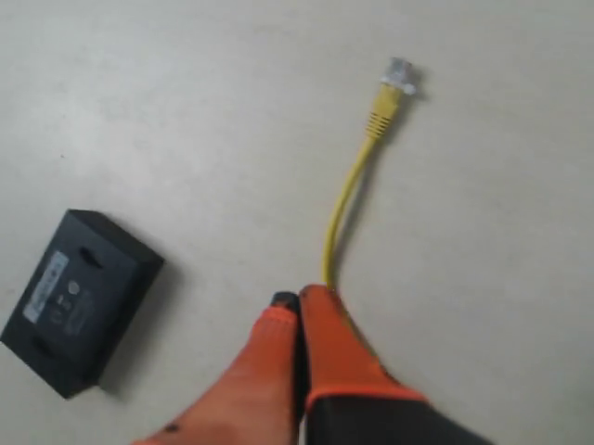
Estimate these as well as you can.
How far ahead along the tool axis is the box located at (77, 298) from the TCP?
10.8 cm.
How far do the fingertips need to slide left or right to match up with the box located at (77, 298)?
11.4 cm left.
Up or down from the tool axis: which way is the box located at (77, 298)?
Down.
